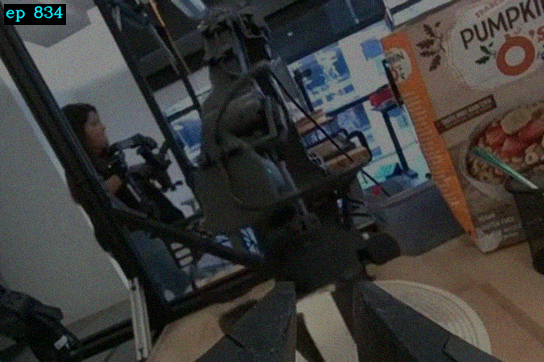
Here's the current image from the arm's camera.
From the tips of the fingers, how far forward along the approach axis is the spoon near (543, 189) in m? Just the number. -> 0.282
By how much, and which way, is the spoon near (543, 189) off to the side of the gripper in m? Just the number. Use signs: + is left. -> -0.215
